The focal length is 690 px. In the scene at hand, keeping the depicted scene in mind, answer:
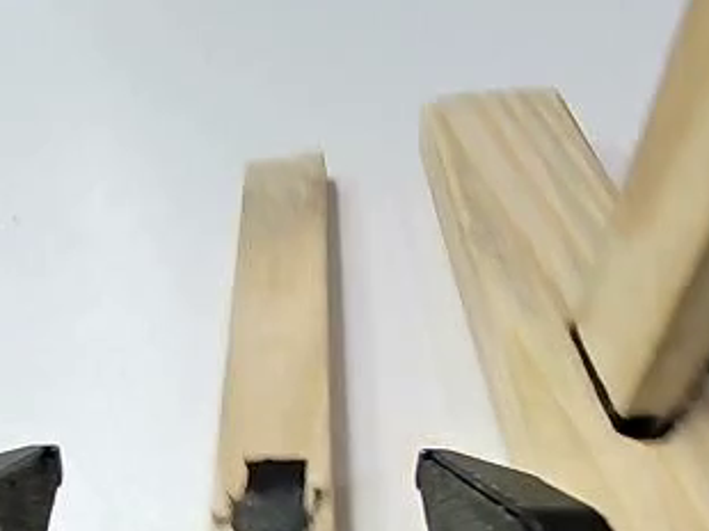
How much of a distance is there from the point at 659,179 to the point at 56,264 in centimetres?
17.3

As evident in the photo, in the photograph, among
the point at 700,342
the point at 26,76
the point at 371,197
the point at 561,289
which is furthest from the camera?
the point at 26,76

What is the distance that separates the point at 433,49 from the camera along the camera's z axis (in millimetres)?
293

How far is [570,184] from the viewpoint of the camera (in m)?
0.18

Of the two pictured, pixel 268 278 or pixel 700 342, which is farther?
pixel 268 278

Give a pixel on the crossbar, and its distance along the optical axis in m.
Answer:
(280, 349), 0.161 m

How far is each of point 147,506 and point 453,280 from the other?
0.328 feet

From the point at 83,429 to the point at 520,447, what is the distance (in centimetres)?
10.4

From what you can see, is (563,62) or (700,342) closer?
(700,342)

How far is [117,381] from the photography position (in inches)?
6.90

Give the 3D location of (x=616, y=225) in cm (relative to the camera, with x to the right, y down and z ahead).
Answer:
(4.4, -0.6, 13.1)

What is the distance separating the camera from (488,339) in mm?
153

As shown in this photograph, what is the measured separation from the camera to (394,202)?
0.22 metres

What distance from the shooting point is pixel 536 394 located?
0.447ft

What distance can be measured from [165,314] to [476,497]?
0.13 meters

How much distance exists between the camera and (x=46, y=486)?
0.09m

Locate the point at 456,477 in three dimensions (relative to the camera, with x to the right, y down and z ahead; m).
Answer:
(0.013, 0.027, 0.087)

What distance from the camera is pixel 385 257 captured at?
0.20 metres
